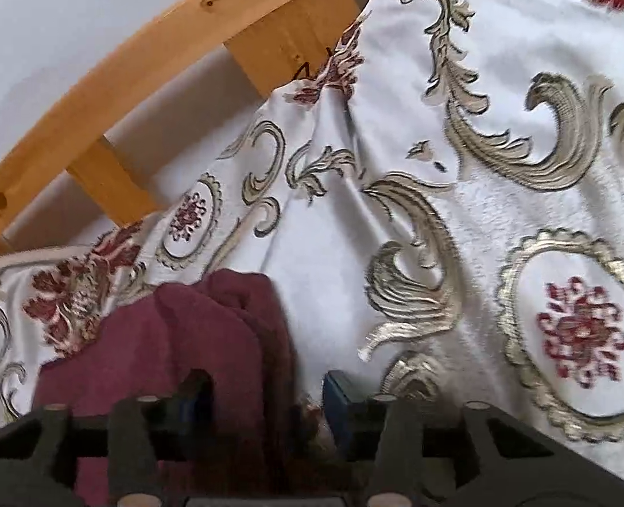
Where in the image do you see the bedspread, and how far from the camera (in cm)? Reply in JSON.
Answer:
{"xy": [518, 166], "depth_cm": 16.9}

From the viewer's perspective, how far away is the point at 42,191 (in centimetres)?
37.1

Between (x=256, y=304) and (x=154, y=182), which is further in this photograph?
(x=154, y=182)

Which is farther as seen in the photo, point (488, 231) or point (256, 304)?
point (256, 304)

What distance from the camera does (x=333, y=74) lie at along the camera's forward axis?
0.921 feet

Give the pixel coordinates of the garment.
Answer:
[202, 328]

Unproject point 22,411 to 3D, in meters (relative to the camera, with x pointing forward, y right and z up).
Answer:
(0.288, -0.249, -0.136)

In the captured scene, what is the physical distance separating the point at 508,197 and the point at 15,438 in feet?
0.607

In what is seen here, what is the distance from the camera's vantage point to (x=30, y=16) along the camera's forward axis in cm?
32.4

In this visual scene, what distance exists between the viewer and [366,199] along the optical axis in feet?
0.660

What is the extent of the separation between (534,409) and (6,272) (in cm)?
47.6

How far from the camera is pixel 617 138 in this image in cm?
13.7

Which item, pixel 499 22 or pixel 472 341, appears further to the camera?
pixel 499 22

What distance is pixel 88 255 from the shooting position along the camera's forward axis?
369 mm

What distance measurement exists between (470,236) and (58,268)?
0.386 meters

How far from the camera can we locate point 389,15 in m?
0.250

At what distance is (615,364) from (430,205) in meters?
0.103

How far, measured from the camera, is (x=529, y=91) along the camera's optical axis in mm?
169

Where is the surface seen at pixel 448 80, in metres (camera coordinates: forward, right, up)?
(0.205, 0.074, 0.091)
